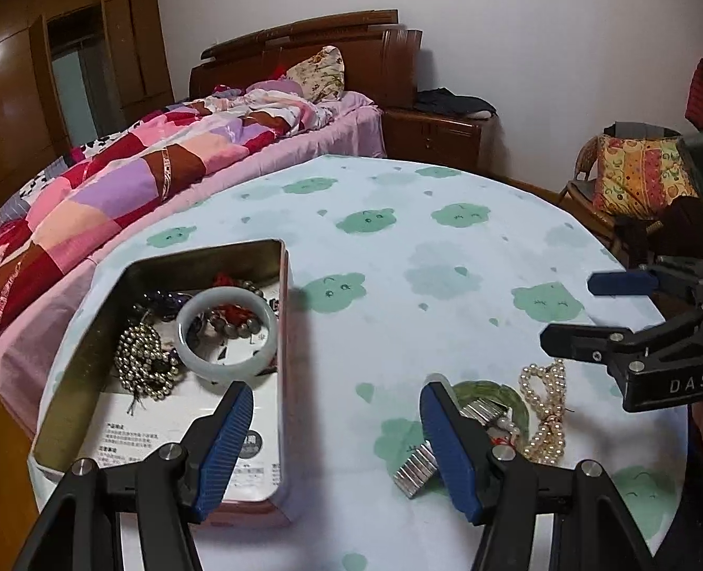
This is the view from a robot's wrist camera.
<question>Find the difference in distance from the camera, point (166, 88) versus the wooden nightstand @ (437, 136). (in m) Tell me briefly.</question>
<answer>Point (166, 88) sits 1.119 metres further back.</answer>
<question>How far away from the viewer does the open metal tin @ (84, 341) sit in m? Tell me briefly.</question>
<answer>Looks like 0.161 metres.</answer>
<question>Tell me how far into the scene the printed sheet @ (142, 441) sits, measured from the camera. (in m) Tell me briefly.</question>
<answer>It's about 0.150 metres away.</answer>
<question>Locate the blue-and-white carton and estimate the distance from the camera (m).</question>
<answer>I don't see a blue-and-white carton.</answer>
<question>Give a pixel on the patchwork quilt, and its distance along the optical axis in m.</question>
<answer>(121, 193), 0.693 metres</answer>
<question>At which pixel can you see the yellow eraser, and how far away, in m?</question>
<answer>No yellow eraser in view, so I can't say.</answer>
